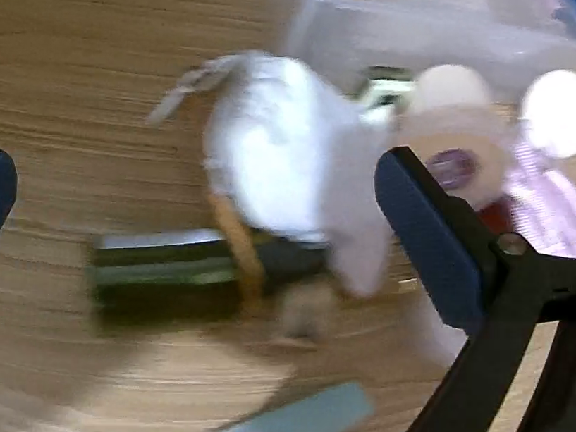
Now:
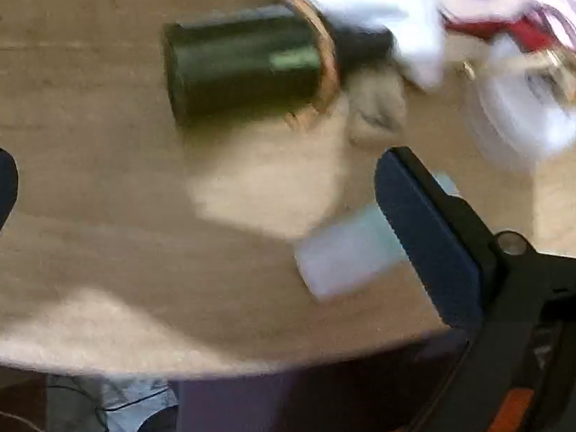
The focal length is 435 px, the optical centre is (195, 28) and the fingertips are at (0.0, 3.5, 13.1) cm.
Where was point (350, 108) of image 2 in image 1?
[273, 316]
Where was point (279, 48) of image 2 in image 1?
[200, 270]
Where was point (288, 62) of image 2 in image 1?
[209, 280]
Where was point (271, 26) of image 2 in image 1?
[194, 257]
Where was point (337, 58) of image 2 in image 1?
[263, 278]
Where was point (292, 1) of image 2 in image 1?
[224, 221]
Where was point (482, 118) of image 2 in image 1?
[417, 326]
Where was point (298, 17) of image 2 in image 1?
[224, 243]
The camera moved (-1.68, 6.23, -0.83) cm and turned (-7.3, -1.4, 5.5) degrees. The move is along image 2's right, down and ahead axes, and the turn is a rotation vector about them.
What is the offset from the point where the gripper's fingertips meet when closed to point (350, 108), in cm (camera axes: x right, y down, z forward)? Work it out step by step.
In image 1: (273, 316)
Lens distortion: too large to triangulate
Estimated depth ≈ 17.1 cm
Right of the camera ≈ 6.4 cm
Down from the camera ≈ 3.3 cm
Offset = (right, down, depth) - fingertips = (6.4, 3.3, 17.1) - (0.0, 3.5, 13.1) = (6.4, -0.2, 4.0) cm
Between the fingers? no
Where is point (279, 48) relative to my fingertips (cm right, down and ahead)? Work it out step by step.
In image 1: (200, 270)
Lens distortion: too large to triangulate
Estimated depth ≈ 14.9 cm
Right of the camera = (x - centre x) * depth / focal length = (279 - 195) * 14.9 / 435 = 2.9 cm
Down from the camera = (y - centre y) * depth / focal length = (48 - 28) * 14.9 / 435 = 0.7 cm
Offset = (right, down, depth) - fingertips = (2.9, 0.7, 14.9) - (0.0, 3.5, 13.1) = (2.9, -2.8, 1.8) cm
Between the fingers? no
